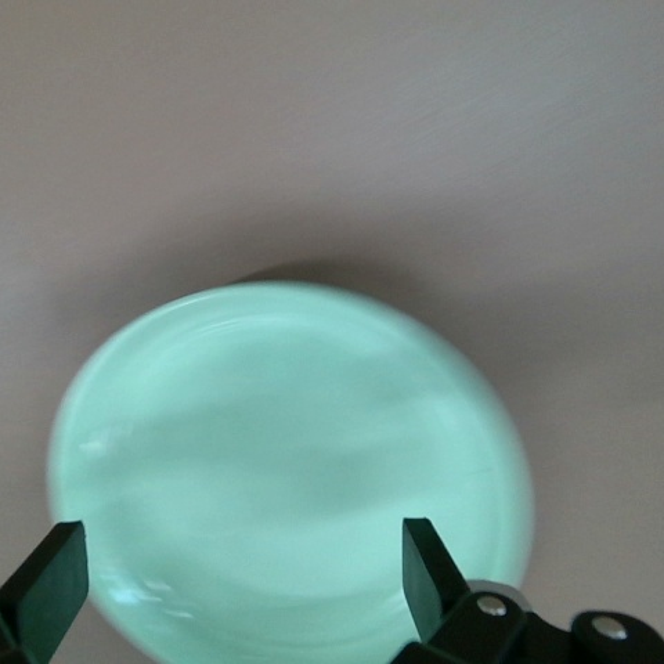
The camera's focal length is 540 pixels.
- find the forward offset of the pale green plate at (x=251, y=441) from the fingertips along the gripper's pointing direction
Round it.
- ~8 centimetres.
